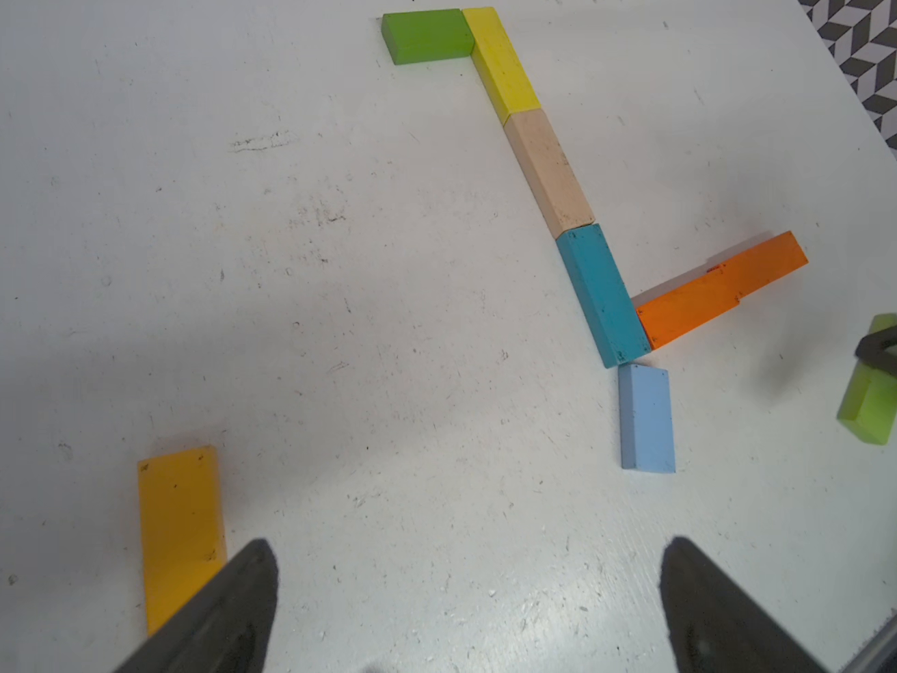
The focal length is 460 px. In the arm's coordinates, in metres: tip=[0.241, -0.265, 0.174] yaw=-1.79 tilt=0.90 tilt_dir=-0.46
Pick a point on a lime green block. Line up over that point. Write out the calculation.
Lime green block: pixel (872, 401)
Spot straight below the gripper: (357, 517)
Offset right in the picture ≈ 0.270 m
Offset up in the picture ≈ 0.055 m
Picture right, in the arm's axes = (cos(yaw), sin(yaw)) = (cos(-1.79), sin(-1.79)) = (-0.217, -0.976)
Picture up, in the arm's axes = (-sin(yaw), cos(yaw)) = (0.976, -0.217)
Move = offset right · picture right + offset up · picture up = 0.270 · (-0.217, -0.976) + 0.055 · (0.976, -0.217) = (-0.005, -0.275) m
New position = tip + move = (0.241, -0.265) + (-0.005, -0.275) = (0.236, -0.540) m
Distance to move = √((-0.005)² + (-0.275)²) = 0.275 m
Already lined up (within 0.02 m)? 0.275 ≥ 0.02, so no
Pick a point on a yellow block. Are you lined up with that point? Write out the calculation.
Yellow block: pixel (184, 543)
Spot straight below the gripper: (357, 517)
Offset right in the picture ≈ -0.076 m
Offset up in the picture ≈ -0.008 m
Picture right, in the arm's axes = (cos(yaw), sin(yaw)) = (cos(-1.79), sin(-1.79)) = (-0.217, -0.976)
Picture up, in the arm's axes = (-sin(yaw), cos(yaw)) = (0.976, -0.217)
Move = offset right · picture right + offset up · picture up = -0.076 · (-0.217, -0.976) + (-0.008) · (0.976, -0.217) = (0.009, 0.076) m
New position = tip + move = (0.241, -0.265) + (0.009, 0.076) = (0.250, -0.189) m
Distance to move = √(0.009² + 0.076²) = 0.077 m
Lined up (within 0.02 m)? 0.077 ≥ 0.02, so no
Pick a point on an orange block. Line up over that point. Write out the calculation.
Orange block: pixel (703, 298)
Spot straight below the gripper: (357, 517)
Offset right in the picture ≈ 0.235 m
Offset up in the picture ≈ 0.132 m
Picture right, in the arm's axes = (cos(yaw), sin(yaw)) = (cos(-1.79), sin(-1.79)) = (-0.217, -0.976)
Picture up, in the arm's axes = (-sin(yaw), cos(yaw)) = (0.976, -0.217)
Move = offset right · picture right + offset up · picture up = 0.235 · (-0.217, -0.976) + 0.132 · (0.976, -0.217) = (0.078, -0.258) m
New position = tip + move = (0.241, -0.265) + (0.078, -0.258) = (0.319, -0.523) m
Distance to move = √(0.078² + (-0.258)²) = 0.270 m
Already lined up (within 0.02 m)? 0.270 ≥ 0.02, so no
